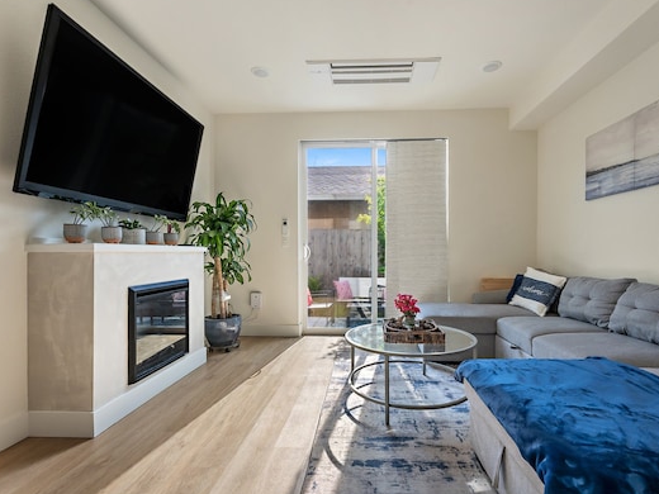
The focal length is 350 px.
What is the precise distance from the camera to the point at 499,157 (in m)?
3.97

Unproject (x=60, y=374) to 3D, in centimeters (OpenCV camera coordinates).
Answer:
(-147, 70, 202)

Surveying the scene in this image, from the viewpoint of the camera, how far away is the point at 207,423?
6.93 feet

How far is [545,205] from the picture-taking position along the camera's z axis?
374 cm

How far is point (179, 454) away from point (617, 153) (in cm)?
356

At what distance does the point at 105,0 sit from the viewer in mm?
2434

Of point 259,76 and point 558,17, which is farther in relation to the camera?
point 259,76

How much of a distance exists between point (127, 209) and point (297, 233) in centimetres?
196

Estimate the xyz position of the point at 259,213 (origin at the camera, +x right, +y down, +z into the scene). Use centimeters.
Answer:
(-83, -40, 426)

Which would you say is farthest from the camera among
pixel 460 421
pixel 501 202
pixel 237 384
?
pixel 501 202

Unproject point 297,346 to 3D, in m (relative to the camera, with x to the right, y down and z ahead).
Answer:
(-0.33, 1.06, 3.74)

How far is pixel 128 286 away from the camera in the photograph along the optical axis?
91.0 inches

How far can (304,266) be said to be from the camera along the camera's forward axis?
433cm

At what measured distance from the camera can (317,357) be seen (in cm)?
332

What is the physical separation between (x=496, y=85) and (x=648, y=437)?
3339 millimetres

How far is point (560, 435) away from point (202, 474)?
4.91 feet

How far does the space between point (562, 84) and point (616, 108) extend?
1.50 ft

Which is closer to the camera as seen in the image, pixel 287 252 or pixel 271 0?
pixel 271 0

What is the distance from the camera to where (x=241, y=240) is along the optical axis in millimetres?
4190

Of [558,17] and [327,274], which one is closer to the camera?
[558,17]

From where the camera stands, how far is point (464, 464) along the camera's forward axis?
1.60 m

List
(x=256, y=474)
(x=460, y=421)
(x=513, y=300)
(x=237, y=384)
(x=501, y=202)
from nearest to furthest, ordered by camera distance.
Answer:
(x=256, y=474), (x=460, y=421), (x=237, y=384), (x=513, y=300), (x=501, y=202)

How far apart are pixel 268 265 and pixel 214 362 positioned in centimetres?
133
